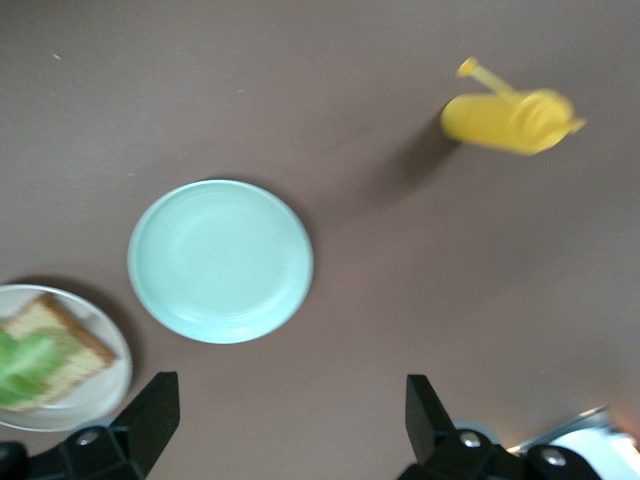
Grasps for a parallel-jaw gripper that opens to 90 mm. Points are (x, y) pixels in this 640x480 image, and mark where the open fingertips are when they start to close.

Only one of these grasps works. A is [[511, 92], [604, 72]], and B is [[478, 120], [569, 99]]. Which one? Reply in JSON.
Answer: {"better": "B", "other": "slips"}

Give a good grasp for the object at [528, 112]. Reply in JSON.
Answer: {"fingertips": [[514, 162], [531, 81]]}

